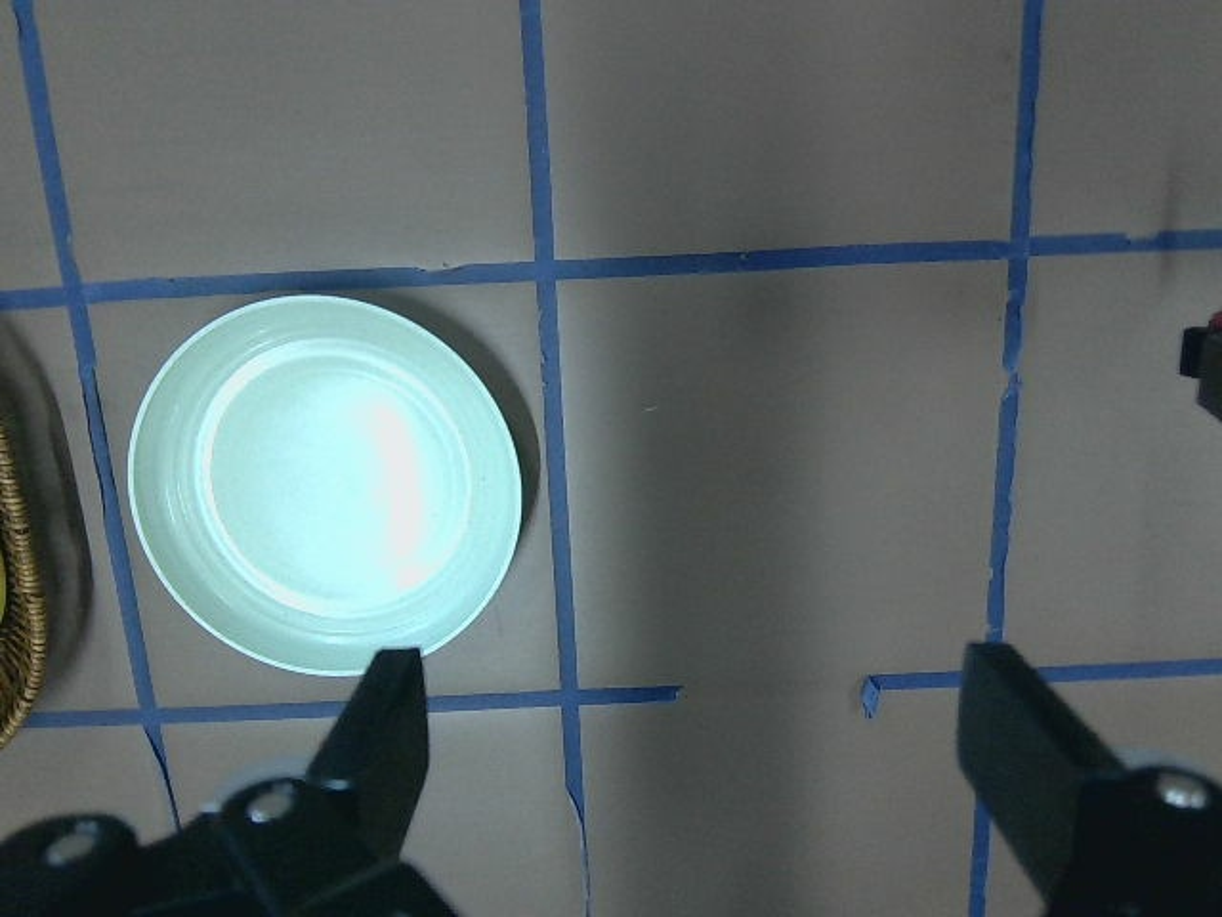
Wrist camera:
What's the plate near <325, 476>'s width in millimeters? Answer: 199mm
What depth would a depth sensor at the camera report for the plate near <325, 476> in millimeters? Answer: 471mm
